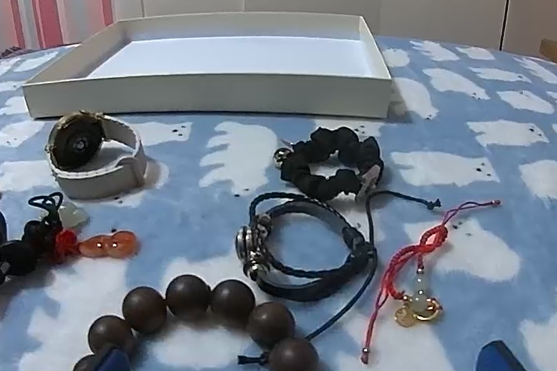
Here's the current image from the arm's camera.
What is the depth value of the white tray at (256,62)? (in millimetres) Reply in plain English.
The distance between the lens and the white tray at (256,62) is 423 millimetres.
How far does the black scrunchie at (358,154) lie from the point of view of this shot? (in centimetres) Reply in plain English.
The black scrunchie at (358,154) appears at a camera distance of 25.8 centimetres.
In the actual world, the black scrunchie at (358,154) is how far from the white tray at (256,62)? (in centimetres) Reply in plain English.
Between the black scrunchie at (358,154) and the white tray at (256,62), the distance is 22.5 centimetres.
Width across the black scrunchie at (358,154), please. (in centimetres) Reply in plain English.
The black scrunchie at (358,154) measures 6.3 centimetres across.
